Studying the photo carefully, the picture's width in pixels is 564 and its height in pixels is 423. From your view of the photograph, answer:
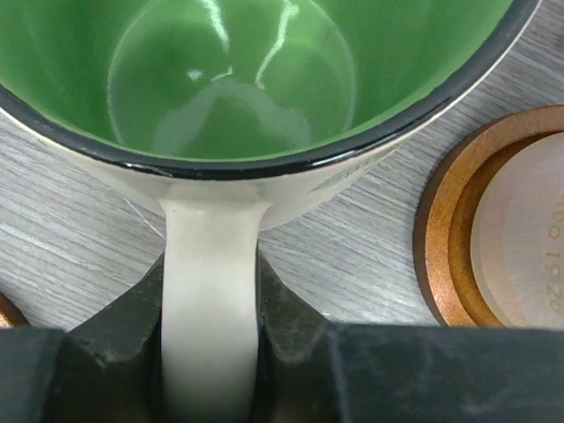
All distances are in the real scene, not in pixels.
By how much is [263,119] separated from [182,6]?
0.163ft

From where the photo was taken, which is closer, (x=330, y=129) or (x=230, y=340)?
(x=230, y=340)

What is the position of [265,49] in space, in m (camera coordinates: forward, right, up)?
(0.161, -0.006, 0.056)

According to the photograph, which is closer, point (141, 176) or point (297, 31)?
point (141, 176)

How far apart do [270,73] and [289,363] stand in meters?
0.14

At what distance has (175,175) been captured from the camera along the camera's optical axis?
6.6 cm

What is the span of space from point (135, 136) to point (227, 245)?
9.1cm

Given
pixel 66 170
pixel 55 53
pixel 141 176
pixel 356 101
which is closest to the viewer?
pixel 141 176

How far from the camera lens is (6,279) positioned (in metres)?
0.17

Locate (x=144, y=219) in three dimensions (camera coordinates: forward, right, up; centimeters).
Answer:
(18.1, -5.5, -0.3)

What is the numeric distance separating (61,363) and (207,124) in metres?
0.13

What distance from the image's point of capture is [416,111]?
67mm

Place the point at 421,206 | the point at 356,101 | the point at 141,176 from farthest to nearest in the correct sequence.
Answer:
the point at 421,206
the point at 356,101
the point at 141,176

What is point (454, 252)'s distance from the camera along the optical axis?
19.1 cm

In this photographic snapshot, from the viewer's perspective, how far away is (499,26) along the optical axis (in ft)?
0.23

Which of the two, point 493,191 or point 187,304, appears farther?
point 493,191

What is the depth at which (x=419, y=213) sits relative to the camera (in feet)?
0.64

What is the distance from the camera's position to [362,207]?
0.20 m

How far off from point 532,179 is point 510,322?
0.05 meters

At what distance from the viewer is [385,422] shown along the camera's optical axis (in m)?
0.03

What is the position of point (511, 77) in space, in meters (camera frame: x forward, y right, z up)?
(0.202, 0.093, 0.055)

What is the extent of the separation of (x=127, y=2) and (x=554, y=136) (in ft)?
0.52

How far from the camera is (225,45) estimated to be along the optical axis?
0.527ft
